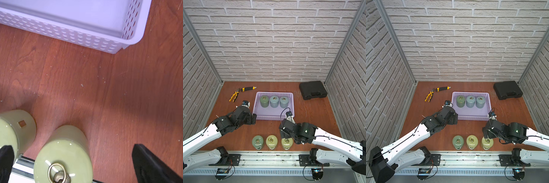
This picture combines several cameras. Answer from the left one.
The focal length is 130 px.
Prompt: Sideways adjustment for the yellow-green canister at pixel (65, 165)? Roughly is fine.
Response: 1 centimetre left.

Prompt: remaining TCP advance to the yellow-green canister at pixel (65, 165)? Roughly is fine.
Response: Around 3 centimetres.

